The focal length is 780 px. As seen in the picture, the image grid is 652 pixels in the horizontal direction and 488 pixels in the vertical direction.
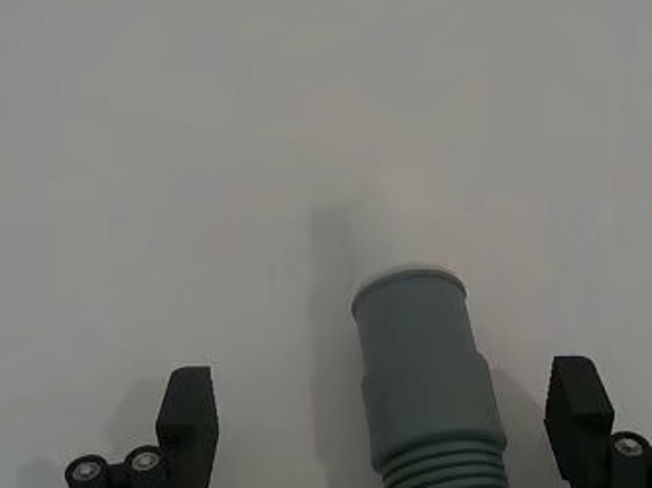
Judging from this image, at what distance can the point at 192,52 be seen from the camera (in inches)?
9.91

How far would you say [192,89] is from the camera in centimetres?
24.3

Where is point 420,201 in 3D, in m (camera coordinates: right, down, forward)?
(0.028, -0.012, 0.226)

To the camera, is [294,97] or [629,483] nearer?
[629,483]

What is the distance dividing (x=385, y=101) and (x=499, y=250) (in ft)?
0.203

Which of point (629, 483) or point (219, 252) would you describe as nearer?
point (629, 483)

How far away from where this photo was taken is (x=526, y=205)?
22.8cm

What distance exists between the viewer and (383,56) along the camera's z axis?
0.257 meters

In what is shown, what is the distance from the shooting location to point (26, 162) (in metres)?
0.224

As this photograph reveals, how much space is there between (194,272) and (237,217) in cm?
2.1

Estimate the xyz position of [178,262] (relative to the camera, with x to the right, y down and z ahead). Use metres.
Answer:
(-0.039, 0.005, 0.210)

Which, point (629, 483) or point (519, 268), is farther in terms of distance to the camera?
point (519, 268)

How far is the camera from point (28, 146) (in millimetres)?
227

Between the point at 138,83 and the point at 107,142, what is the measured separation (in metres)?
0.024

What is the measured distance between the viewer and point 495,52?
263 mm

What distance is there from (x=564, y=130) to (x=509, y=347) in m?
0.081

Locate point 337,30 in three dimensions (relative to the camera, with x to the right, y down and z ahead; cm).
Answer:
(0.4, -7.0, 26.2)

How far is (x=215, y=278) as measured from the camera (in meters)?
0.209

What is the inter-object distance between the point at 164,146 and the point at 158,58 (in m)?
0.036

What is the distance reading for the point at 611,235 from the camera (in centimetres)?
22.5
